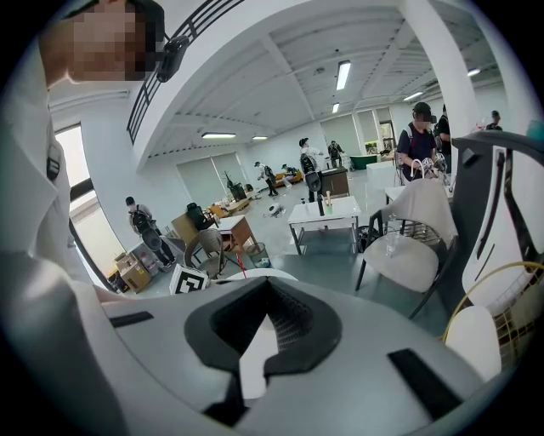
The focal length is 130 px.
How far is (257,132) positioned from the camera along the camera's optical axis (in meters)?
4.598

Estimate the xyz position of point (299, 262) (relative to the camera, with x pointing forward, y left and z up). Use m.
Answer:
(1.408, -0.340, -0.554)

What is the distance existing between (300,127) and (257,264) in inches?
223.56

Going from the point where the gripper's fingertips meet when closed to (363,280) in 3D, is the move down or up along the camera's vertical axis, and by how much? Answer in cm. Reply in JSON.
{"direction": "down", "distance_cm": 52.2}

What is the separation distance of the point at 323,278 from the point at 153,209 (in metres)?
4.165

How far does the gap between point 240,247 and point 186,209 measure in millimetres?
2946

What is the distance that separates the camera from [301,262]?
1399mm

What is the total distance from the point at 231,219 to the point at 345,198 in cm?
171.6

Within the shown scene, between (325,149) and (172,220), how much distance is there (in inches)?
249.23

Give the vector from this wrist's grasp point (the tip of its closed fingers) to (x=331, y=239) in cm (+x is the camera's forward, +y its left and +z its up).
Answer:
(124.8, -70.4, -23.1)

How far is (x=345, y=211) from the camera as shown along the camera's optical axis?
3.601 feet

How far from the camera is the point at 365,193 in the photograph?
9.529 ft

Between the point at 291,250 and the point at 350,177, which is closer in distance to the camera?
the point at 291,250

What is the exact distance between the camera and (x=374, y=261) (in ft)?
1.953

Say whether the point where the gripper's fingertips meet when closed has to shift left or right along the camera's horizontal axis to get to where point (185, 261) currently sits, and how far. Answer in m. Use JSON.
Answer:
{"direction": "left", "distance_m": 0.919}

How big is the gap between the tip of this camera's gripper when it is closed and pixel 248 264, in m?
1.693

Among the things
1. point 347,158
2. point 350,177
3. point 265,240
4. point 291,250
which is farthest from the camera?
point 347,158

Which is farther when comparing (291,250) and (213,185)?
(213,185)

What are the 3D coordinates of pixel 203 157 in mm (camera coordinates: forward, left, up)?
(4378, 2548, 2167)

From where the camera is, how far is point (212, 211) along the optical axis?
12.690 ft

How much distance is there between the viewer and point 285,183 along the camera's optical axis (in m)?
6.051

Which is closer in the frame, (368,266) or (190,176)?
(368,266)

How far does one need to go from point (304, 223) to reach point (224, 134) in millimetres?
3355

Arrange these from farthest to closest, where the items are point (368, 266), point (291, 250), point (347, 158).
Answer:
point (347, 158) → point (291, 250) → point (368, 266)

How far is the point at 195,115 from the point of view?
6.765 feet

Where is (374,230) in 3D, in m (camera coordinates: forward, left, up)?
(1.566, -1.519, -0.230)

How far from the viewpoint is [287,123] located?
15.944ft
